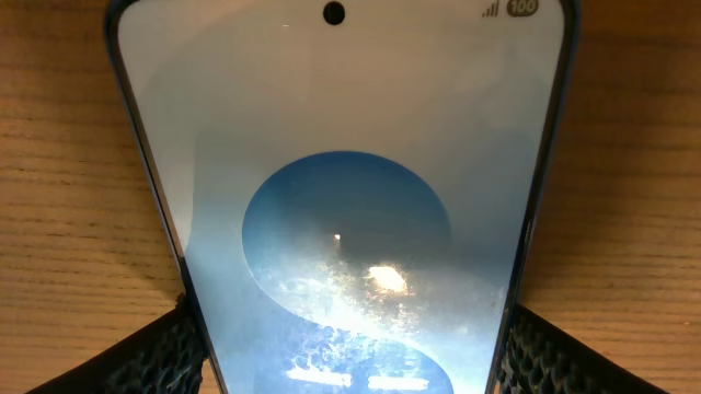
In this camera frame, the fingers aim at the phone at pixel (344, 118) once they move up.
The distance between the camera and the phone comes out to 0.06 m.
